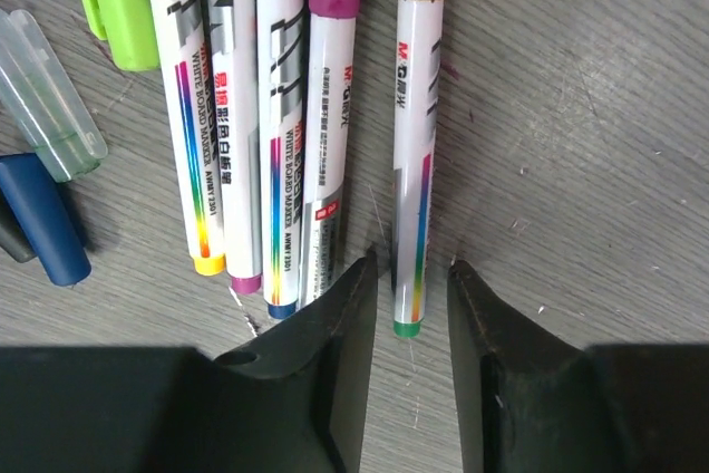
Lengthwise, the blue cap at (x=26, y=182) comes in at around 4 cm.
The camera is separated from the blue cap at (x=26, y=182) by 13 cm.
